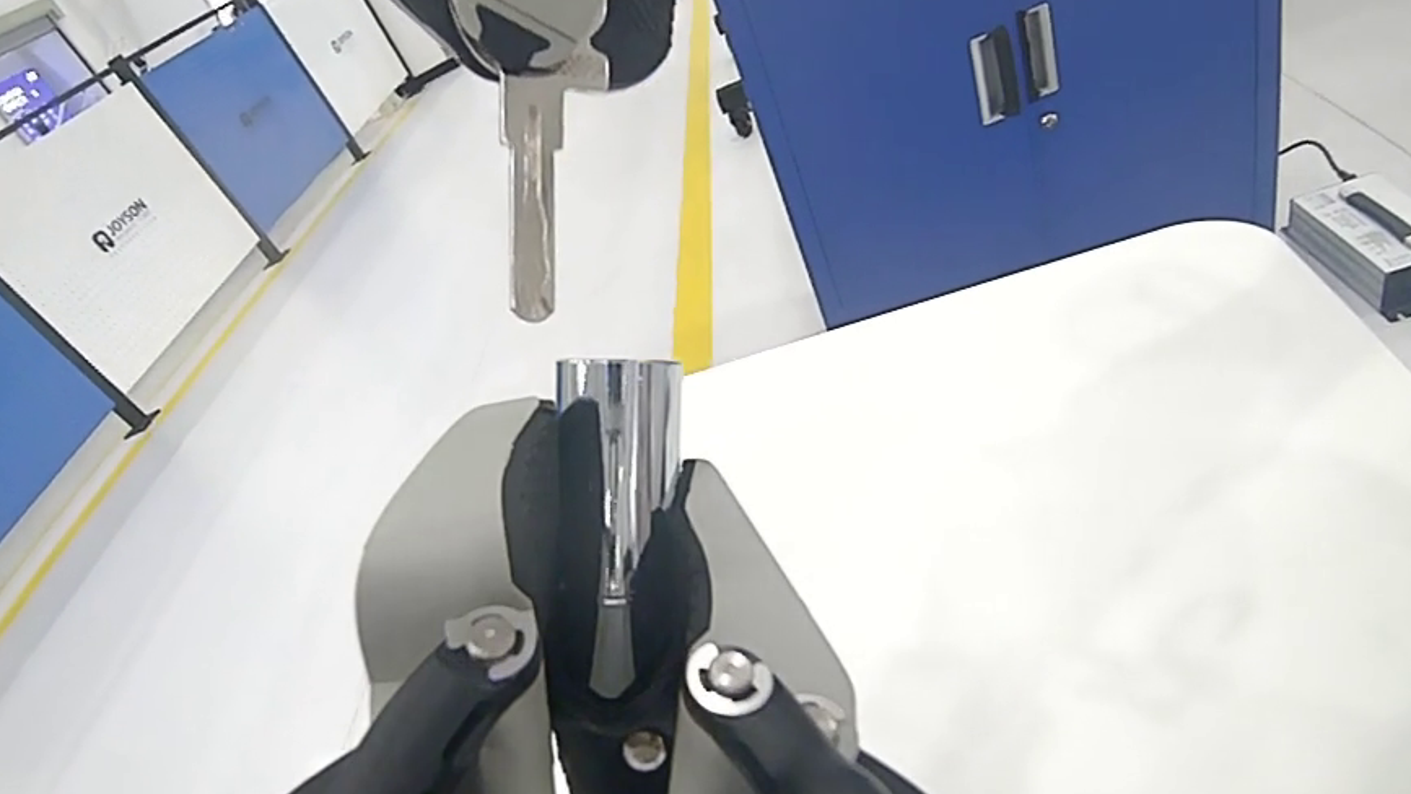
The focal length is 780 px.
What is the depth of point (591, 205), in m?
2.753
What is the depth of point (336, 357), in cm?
284.4
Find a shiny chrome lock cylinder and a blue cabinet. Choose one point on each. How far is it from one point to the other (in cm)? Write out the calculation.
Shiny chrome lock cylinder: pixel (624, 433), depth ≈ 11.3 cm
Blue cabinet: pixel (1001, 31), depth ≈ 92.0 cm
Offset across the image ≈ 71.4 cm
Depth offset = 92.0 − 11.3 = 80.7 cm
Distance = √(offset across the image² + depth offset²) = √(71.4² + 80.7²) = 107.8 cm
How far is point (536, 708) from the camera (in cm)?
8.6
